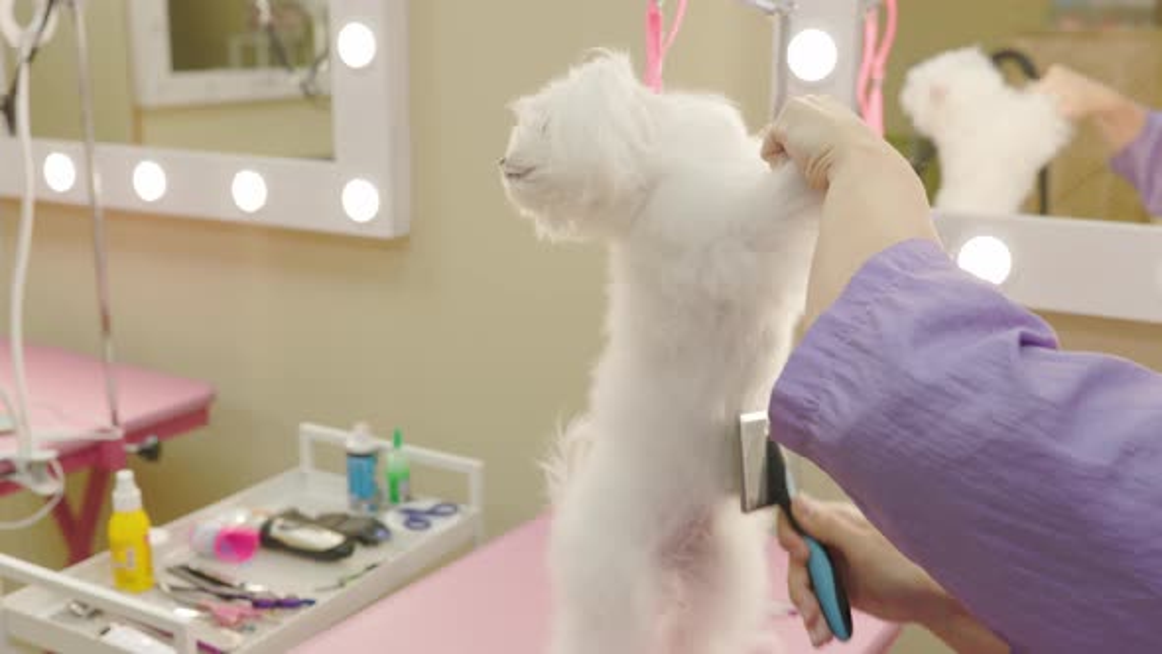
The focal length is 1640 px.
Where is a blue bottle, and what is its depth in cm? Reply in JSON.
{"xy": [363, 471], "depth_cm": 222.4}
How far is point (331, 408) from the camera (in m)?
2.560
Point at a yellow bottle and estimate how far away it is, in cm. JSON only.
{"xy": [129, 536], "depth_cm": 199.0}
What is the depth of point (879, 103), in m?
2.053
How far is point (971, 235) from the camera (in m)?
2.034
